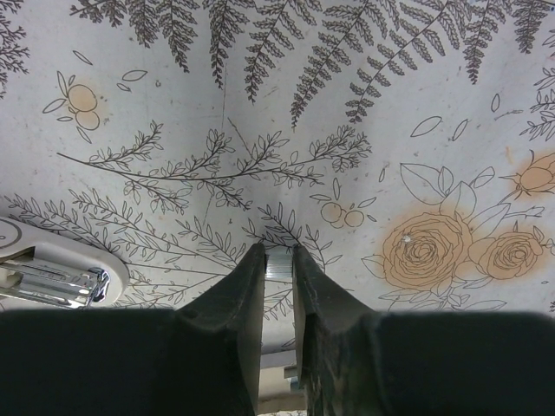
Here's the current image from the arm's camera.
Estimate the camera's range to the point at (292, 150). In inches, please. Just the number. 5.2
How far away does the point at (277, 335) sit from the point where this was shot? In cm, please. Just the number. 17.4
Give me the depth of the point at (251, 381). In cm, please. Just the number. 8.1
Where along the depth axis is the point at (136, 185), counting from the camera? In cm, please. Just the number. 13.8
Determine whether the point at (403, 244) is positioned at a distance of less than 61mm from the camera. no
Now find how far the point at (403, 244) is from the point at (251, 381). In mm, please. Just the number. 97
